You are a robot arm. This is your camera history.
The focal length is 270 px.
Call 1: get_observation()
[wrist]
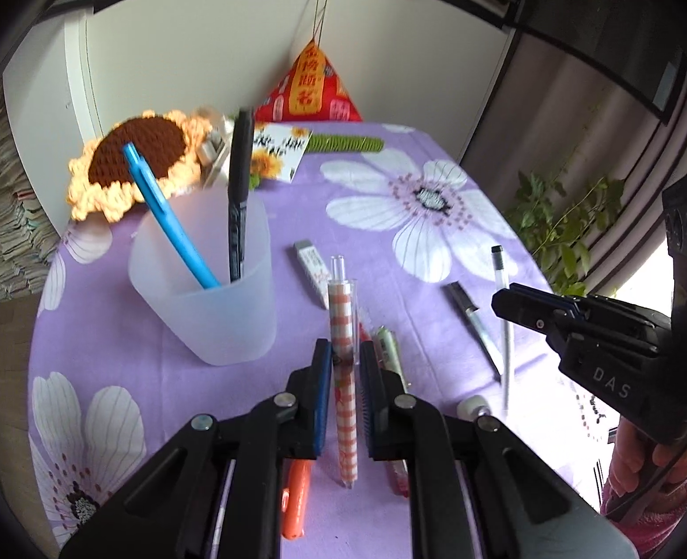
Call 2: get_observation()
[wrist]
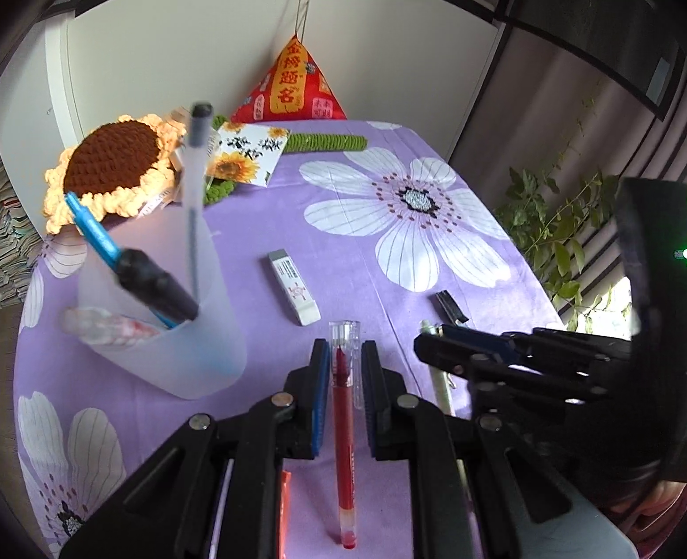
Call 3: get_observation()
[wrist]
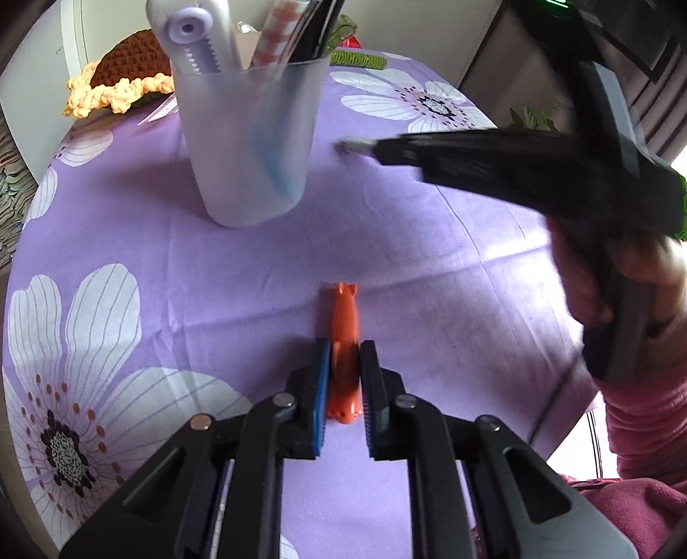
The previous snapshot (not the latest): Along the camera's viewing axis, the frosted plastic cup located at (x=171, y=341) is 0.08 m out.
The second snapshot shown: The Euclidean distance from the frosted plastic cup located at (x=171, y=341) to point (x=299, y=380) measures 0.05 m.
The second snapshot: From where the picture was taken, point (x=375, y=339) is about 0.19 m away.
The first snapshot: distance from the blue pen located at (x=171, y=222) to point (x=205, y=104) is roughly 0.54 m
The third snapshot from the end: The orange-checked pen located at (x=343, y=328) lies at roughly 0.12 m from the camera.
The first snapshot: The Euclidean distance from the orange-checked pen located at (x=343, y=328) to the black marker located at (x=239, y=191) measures 0.08 m.
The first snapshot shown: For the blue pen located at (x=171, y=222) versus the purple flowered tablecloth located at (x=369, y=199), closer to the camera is the blue pen.
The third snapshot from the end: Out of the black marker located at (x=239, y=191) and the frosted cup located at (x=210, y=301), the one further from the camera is the black marker.
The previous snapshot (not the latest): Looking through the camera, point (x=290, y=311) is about 0.20 m away.
